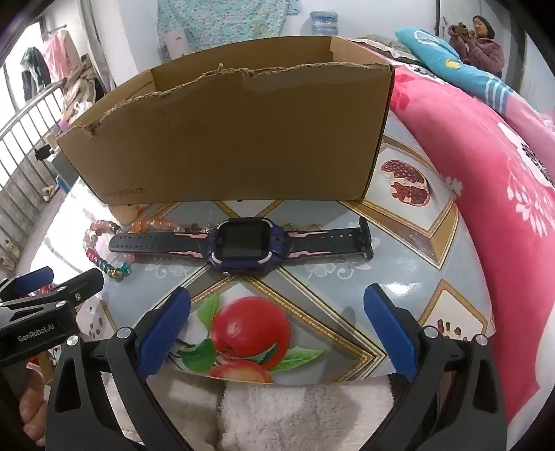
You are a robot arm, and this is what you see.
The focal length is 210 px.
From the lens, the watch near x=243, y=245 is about 5.6 in away.
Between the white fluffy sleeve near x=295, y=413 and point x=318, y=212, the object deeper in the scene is point x=318, y=212.
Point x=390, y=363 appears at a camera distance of 4.0 in.
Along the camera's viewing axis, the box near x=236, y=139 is 5.1 in out.
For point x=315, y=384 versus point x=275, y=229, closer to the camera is point x=315, y=384.
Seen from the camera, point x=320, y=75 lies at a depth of 3.5 in.
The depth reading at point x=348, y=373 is 4.0 in.
